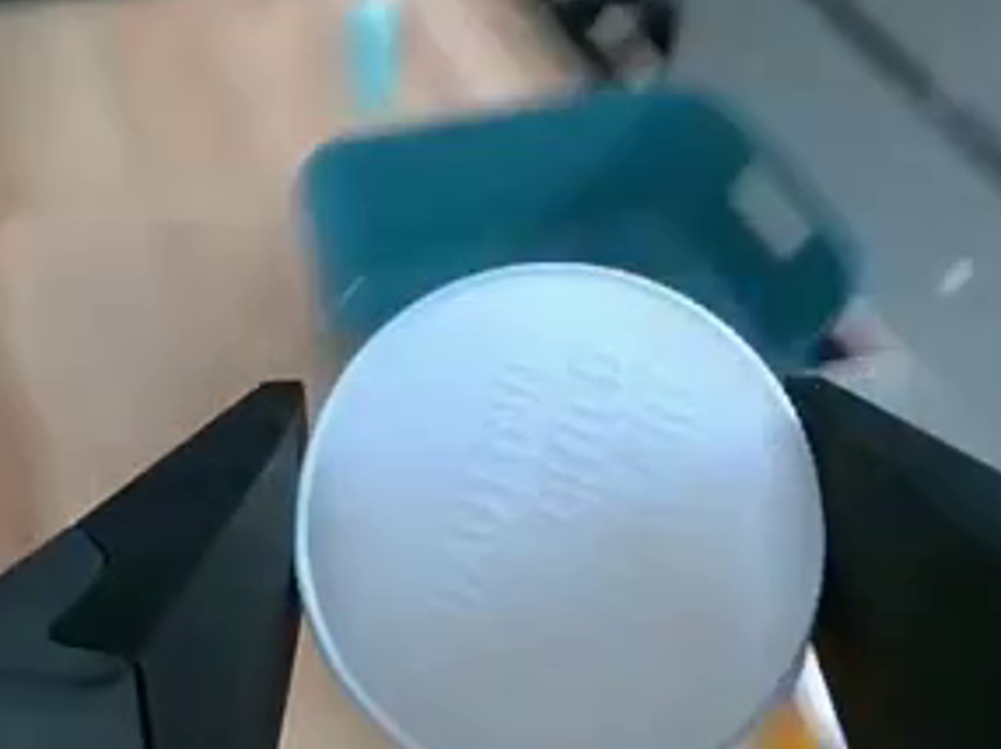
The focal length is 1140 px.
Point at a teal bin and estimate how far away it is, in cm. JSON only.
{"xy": [624, 180], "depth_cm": 53.3}
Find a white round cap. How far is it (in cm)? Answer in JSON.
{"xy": [561, 512], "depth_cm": 9.4}
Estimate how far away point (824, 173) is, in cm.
197.7
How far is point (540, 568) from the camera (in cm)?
9.3
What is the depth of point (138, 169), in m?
0.549
